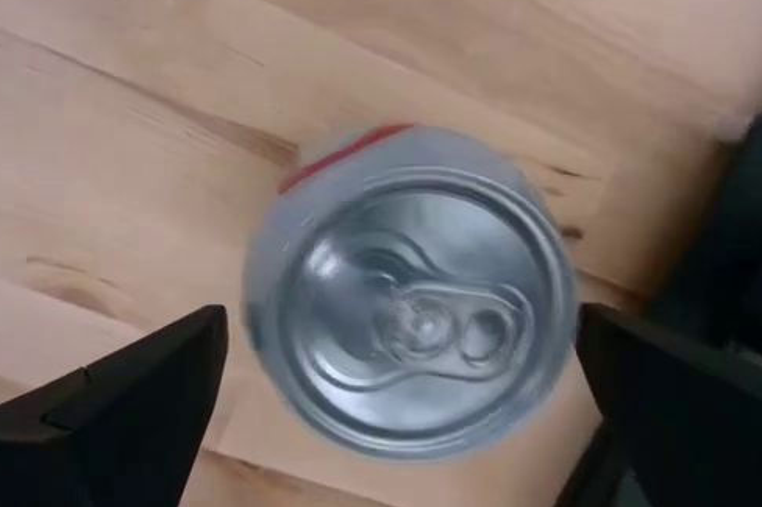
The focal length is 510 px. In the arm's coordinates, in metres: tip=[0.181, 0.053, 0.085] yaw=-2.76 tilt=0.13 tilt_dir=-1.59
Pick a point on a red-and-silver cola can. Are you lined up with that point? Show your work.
Red-and-silver cola can: pixel (408, 314)
Going straight down, the gripper lands at: (409, 322)
Error right in the picture ≈ -0.004 m
Error up in the picture ≈ 0.011 m
Picture right, in the arm's axes = (cos(yaw), sin(yaw)) = (cos(-2.76), sin(-2.76)) = (-0.928, -0.372)
Picture up, in the arm's axes = (-sin(yaw), cos(yaw)) = (0.372, -0.928)
Move = error right × picture right + error up × picture up = -0.004 × (-0.928, -0.372) + 0.011 × (0.372, -0.928) = (0.008, -0.009) m
Target = tip + move = (0.181, 0.053) + (0.008, -0.009) = (0.189, 0.044) m
Length of the move = √(0.008² + (-0.009)²) = 0.012 m
Lined up (within 0.02 m)? 0.012 < 0.02, so yes
